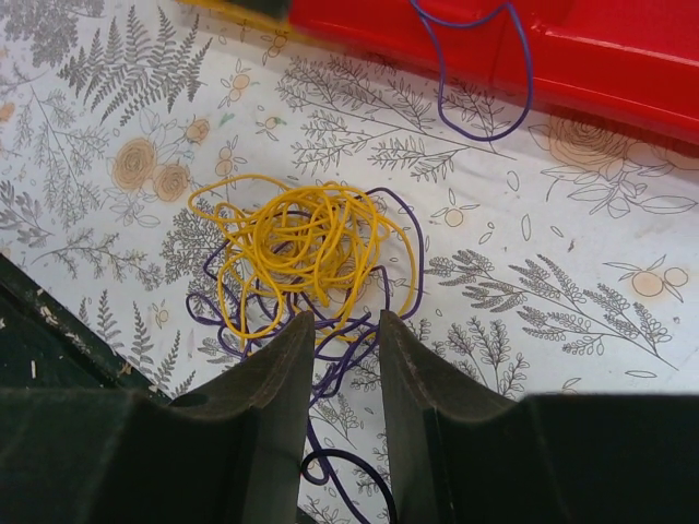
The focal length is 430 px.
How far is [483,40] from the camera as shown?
0.607 feet

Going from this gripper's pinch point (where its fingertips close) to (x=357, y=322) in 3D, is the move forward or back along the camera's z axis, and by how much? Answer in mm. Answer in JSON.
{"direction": "forward", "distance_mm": 75}

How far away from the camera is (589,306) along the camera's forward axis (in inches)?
7.46

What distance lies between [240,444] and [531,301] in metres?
0.175

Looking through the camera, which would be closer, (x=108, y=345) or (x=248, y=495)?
(x=248, y=495)

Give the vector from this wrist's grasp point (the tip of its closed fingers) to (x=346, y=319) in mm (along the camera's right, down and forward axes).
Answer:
(0, 8, 76)

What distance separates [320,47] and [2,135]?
0.990 feet

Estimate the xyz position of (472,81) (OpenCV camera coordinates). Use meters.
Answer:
(0.058, -0.088, 0.203)

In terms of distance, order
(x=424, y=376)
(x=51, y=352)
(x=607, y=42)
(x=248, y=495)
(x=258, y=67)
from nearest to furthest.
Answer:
1. (x=248, y=495)
2. (x=424, y=376)
3. (x=607, y=42)
4. (x=258, y=67)
5. (x=51, y=352)

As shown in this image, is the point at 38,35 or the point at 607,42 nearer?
the point at 607,42

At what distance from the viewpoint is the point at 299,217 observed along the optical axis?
0.234 m

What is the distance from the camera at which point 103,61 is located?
339mm

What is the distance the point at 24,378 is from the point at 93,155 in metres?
0.172

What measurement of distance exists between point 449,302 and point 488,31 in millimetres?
122

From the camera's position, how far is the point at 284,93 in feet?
0.886

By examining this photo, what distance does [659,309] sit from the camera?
0.180m

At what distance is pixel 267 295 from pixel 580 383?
0.162 m

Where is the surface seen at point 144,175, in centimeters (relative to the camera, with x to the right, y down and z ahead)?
(-14.4, -6.4, 30.0)

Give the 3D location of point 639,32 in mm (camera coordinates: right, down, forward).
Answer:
(137, -111, 201)

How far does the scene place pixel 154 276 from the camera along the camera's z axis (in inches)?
11.00

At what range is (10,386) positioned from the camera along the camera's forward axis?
0.312 meters

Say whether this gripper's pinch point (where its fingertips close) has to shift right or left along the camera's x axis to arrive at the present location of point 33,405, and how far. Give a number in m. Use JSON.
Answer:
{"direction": "left", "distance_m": 0.024}

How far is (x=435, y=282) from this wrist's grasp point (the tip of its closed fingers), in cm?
8.0

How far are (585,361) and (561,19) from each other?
168mm

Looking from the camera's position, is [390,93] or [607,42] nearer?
[607,42]

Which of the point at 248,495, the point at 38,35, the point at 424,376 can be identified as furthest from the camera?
the point at 38,35

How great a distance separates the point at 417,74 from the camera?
240 mm
